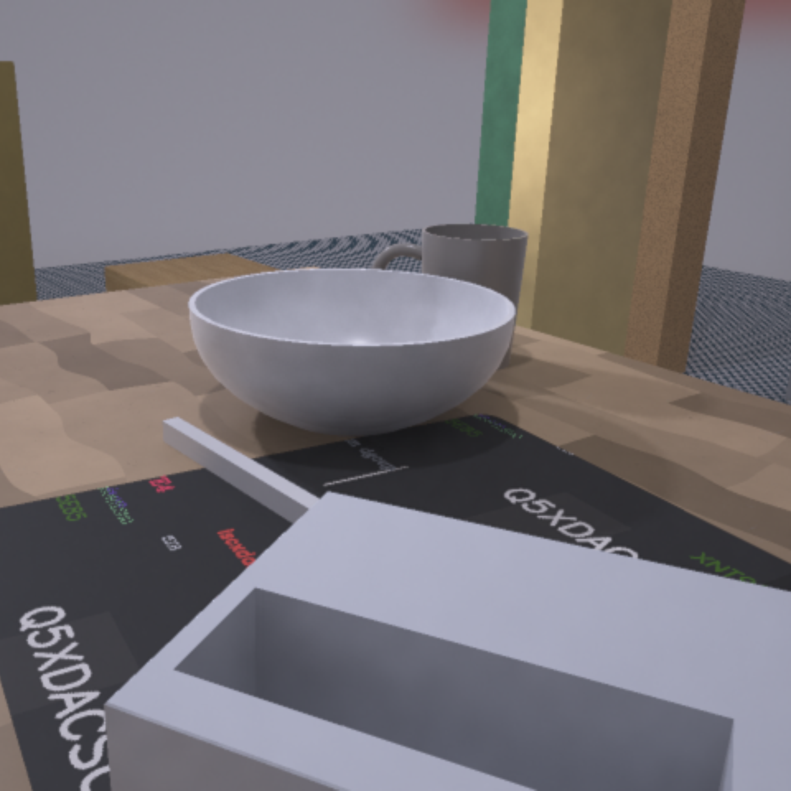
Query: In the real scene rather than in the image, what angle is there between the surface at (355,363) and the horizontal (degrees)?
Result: about 85 deg
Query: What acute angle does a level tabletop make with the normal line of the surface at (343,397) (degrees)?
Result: about 27 deg
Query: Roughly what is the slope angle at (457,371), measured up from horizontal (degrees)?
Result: about 76 deg
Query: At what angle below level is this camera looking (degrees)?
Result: about 19 deg
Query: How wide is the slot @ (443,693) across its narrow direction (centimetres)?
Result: about 3.9 cm
